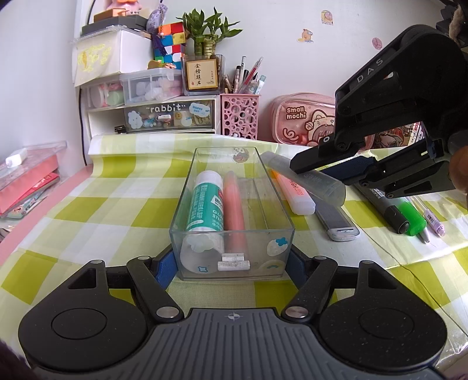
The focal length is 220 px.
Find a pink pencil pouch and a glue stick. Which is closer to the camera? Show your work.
Pink pencil pouch: pixel (301, 120), depth: about 36.4 cm
Glue stick: pixel (202, 202), depth: about 16.9 cm
Comparison: 16.9 < 36.4
Closer: glue stick
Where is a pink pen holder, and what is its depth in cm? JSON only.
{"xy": [239, 115], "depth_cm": 38.7}
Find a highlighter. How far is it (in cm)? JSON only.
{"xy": [310, 178], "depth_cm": 14.6}
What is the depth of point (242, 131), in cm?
40.2
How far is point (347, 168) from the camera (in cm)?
14.3
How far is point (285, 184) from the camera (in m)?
0.24
